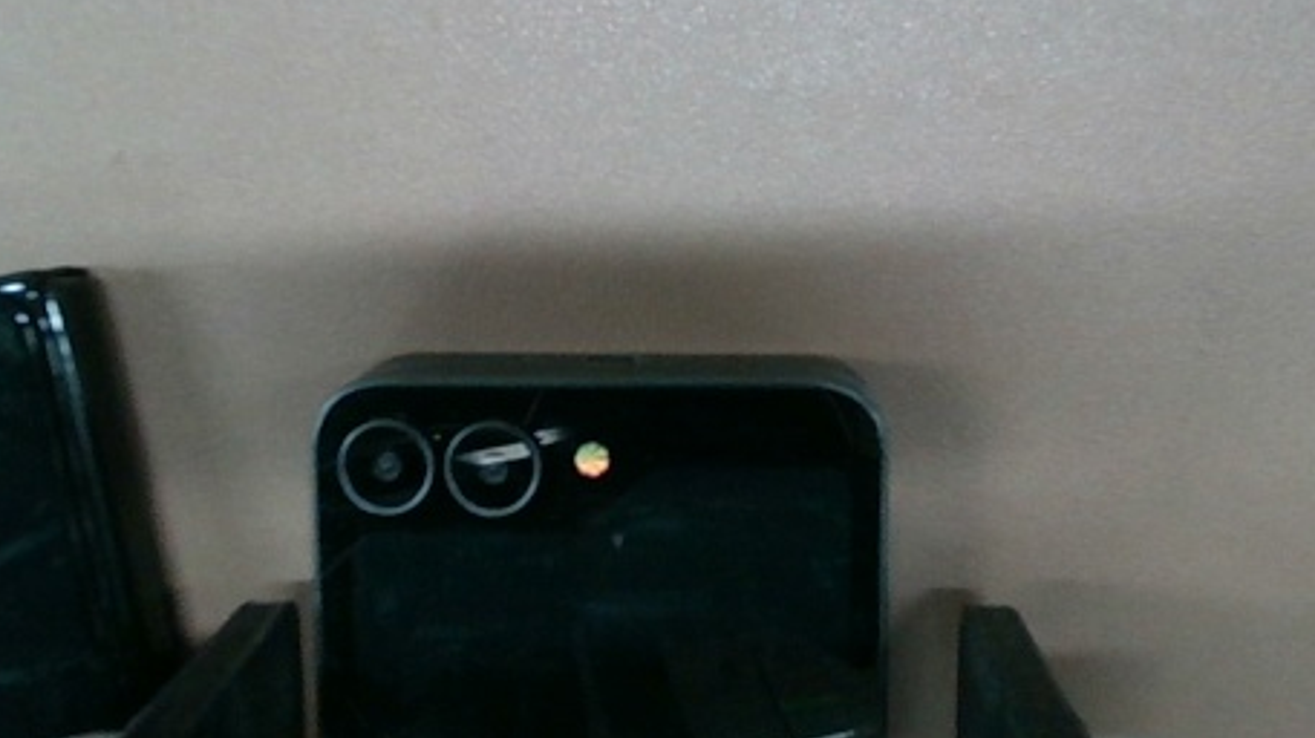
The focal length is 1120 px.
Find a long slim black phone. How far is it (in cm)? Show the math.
Pixel: (607, 569)
Edges: (321, 622), (883, 622)
Apparent size = 883 - 321 = 562 px
Real size ~ 6.8 cm
Depth = focal length * real size / apparent size = 1120 * 6.8 / 562 = 13.6 cm
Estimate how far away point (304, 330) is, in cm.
15.0
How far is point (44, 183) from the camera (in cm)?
15.0
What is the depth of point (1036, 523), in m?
0.149
